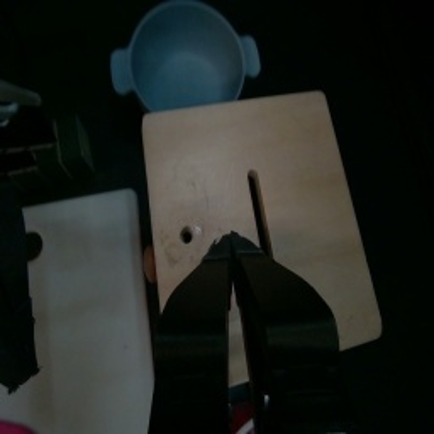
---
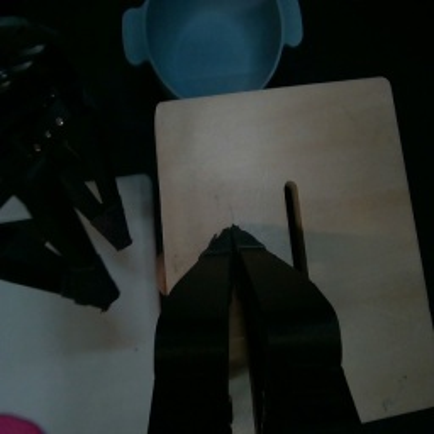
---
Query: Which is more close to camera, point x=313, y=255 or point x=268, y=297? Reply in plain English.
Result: Point x=268, y=297 is nearer the lens.
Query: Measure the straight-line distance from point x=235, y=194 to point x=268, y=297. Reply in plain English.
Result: 0.067 m or so.
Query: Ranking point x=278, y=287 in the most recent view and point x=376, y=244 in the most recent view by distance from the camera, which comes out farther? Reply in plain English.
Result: Point x=376, y=244 in the most recent view is further away.
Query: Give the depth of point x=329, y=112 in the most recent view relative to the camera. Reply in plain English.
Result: 0.153 m or so.
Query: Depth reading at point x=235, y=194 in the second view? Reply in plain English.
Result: That's 0.143 m.
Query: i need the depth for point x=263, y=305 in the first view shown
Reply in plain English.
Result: Estimated at 0.080 m.
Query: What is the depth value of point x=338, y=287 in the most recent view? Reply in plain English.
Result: It's roughly 0.142 m from the lens.
